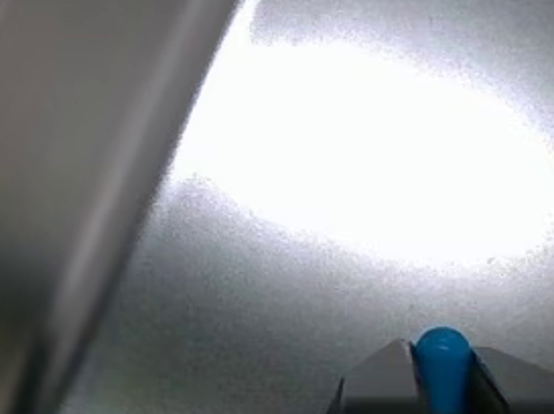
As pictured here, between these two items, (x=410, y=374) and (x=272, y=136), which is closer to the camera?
(x=410, y=374)

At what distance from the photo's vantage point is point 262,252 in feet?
0.355

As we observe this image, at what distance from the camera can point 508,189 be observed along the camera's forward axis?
11.0 cm

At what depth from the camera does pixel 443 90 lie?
0.379 feet

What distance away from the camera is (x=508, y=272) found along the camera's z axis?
10.6cm

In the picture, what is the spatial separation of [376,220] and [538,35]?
0.038 meters

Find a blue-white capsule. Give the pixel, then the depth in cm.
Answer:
[439, 364], 9.6 cm

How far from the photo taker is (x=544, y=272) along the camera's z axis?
4.17 inches

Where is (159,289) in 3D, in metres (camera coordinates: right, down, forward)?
(-0.015, 0.011, 0.107)

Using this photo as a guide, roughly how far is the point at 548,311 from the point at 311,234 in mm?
34

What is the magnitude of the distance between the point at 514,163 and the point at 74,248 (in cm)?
6.1

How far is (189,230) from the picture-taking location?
0.359 ft

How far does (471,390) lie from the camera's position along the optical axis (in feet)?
0.304

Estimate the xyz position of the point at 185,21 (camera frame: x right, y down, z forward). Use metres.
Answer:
(-0.012, -0.026, 0.118)

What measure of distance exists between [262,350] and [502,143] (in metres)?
0.045

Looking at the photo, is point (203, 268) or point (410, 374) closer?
point (410, 374)

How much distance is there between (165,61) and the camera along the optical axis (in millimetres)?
115
